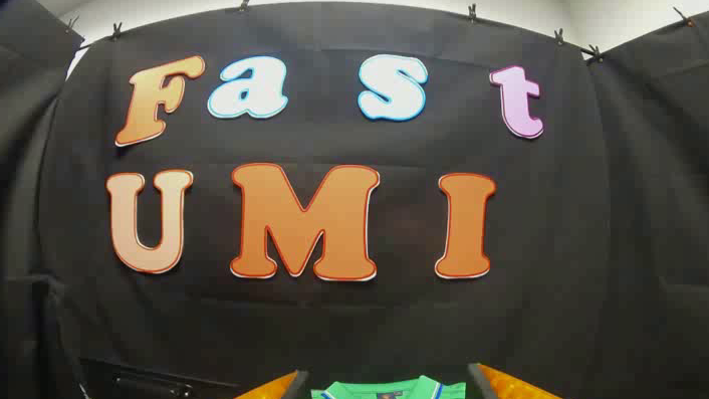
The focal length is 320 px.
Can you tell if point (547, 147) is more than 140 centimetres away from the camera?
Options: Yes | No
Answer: No
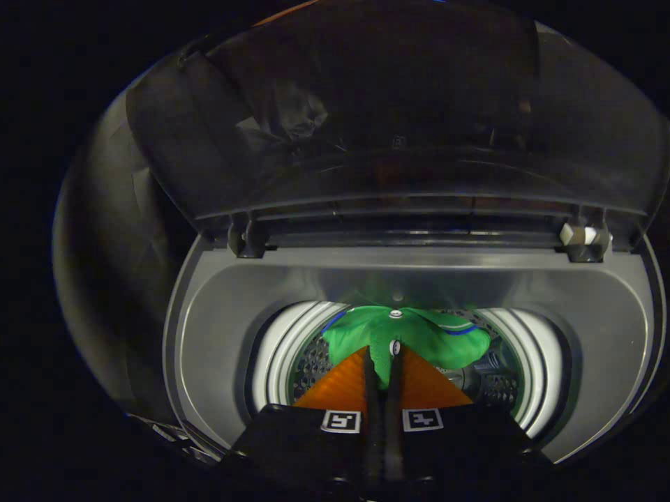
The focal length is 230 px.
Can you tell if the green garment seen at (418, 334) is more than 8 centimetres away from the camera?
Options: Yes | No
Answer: Yes
